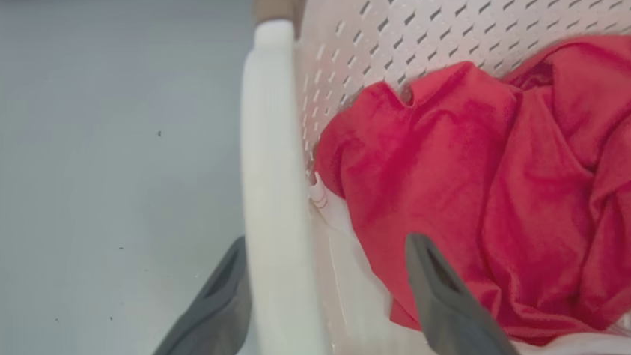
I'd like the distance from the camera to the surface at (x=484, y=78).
0.207 metres
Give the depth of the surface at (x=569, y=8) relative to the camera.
0.191 metres
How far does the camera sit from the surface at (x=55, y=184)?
0.220 metres
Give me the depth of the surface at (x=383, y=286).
0.216 metres
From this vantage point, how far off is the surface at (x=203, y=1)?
0.253 metres
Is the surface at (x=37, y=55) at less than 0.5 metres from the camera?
yes
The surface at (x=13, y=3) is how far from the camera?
0.236 metres
